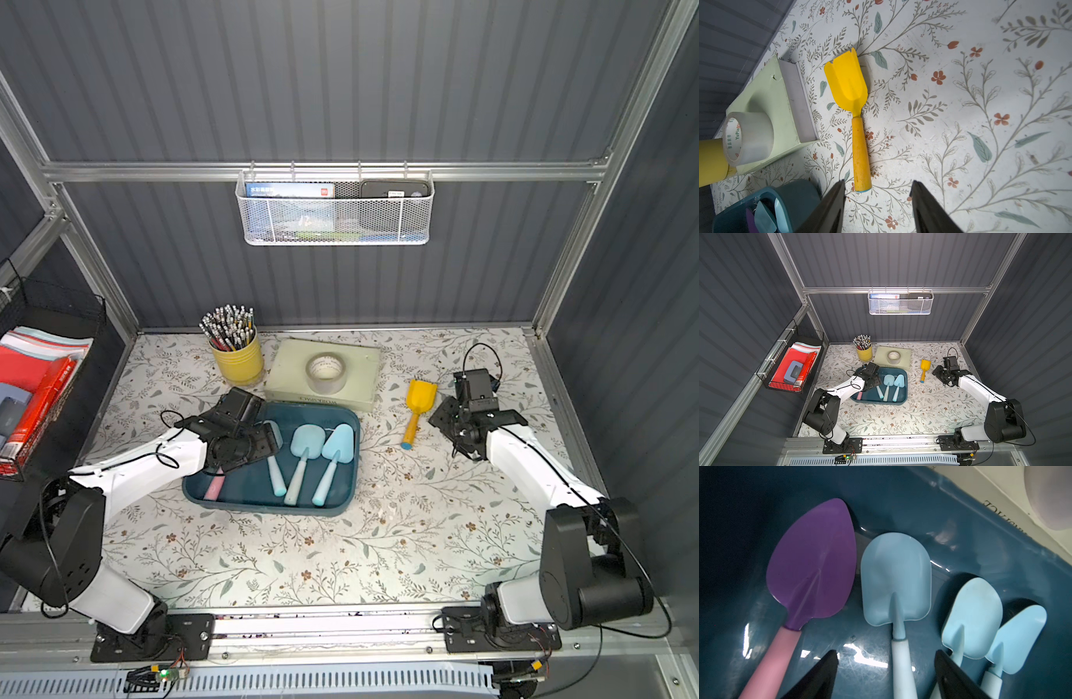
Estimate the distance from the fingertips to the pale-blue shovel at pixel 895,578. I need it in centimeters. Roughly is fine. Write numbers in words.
six centimetres
